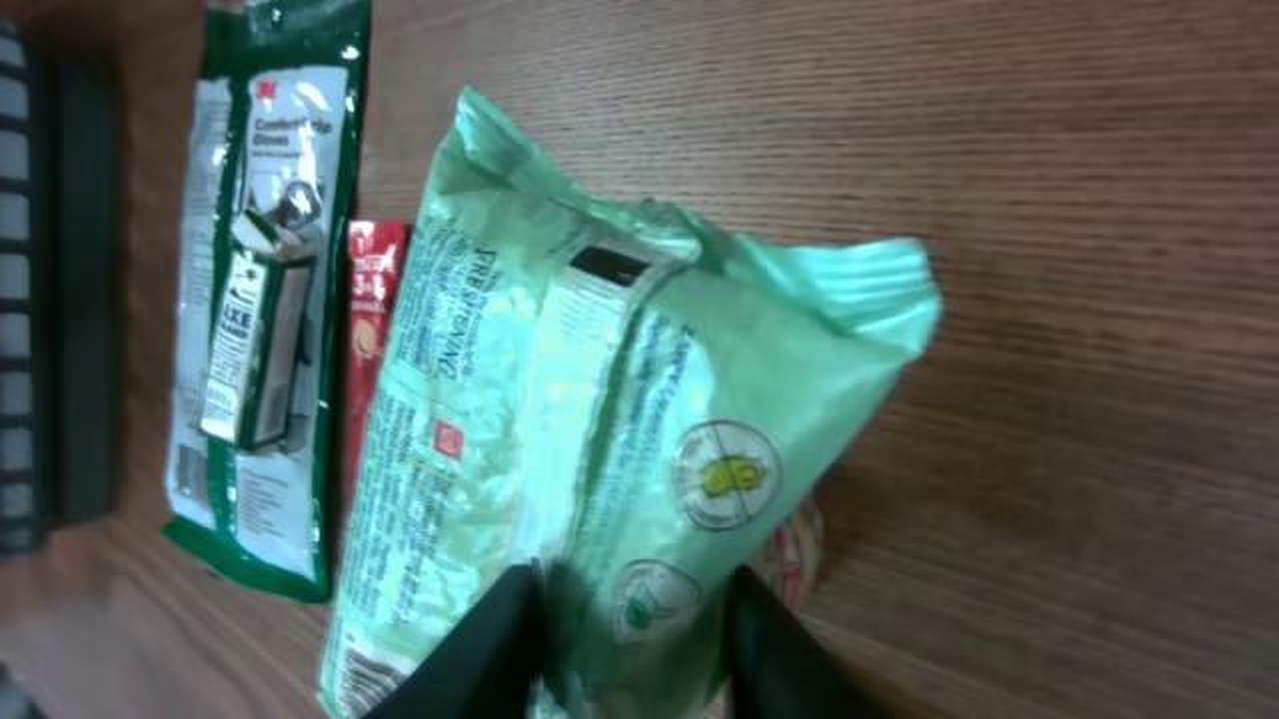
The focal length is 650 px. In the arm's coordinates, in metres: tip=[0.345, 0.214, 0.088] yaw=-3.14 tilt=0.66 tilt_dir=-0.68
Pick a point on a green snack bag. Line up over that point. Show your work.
Green snack bag: at (598, 380)
Spot straight below the gripper: (631, 596)
Error right in the picture: about 0.002 m
Error up in the picture: about 0.033 m
Picture right, in the arm's axes = (cos(yaw), sin(yaw)) = (cos(-3.14), sin(-3.14)) = (-1.000, -0.002)
Picture up, in the arm's axes = (-sin(yaw), cos(yaw)) = (0.002, -1.000)
Move = error right * picture right + error up * picture up = 0.002 * (-1.000, -0.002) + 0.033 * (0.002, -1.000) = (-0.002, -0.033) m
Target = tip + move = (0.345, 0.214) + (-0.002, -0.033) = (0.343, 0.181) m
Distance to move = sqrt((-0.002)^2 + (-0.033)^2) = 0.033 m
Lined up already (within 0.02 m)? 0.033 >= 0.02, so no
